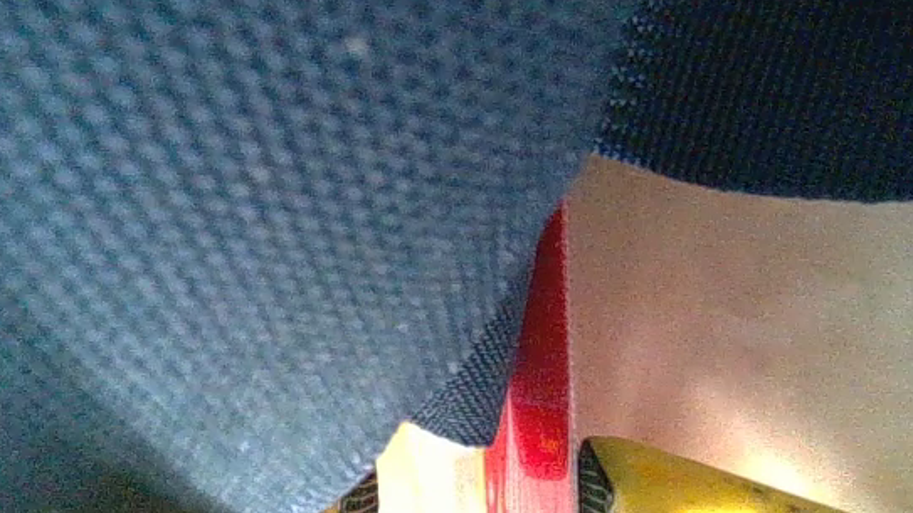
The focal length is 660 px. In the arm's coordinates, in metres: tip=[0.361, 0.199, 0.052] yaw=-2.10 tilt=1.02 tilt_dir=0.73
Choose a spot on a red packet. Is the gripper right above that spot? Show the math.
Red packet: at (538, 456)
Where the gripper would land: (565, 438)
Gap right in the picture ~ -0.003 m
Gap up in the picture ~ -0.004 m
Picture right, in the arm's axes = (cos(yaw), sin(yaw)) = (cos(-2.10), sin(-2.10)) = (-0.505, -0.863)
Picture up, in the arm's axes = (-sin(yaw), cos(yaw)) = (0.863, -0.505)
Move = gap right * picture right + gap up * picture up = -0.003 * (-0.505, -0.863) + (-0.004) * (0.863, -0.505) = (-0.002, 0.005) m
Target = tip + move = (0.361, 0.199) + (-0.002, 0.005) = (0.359, 0.204) m
Distance to move = sqrt((-0.002)**2 + 0.005**2) = 0.005 m
Lined up (within 0.02 m)? 0.005 < 0.02, so yes
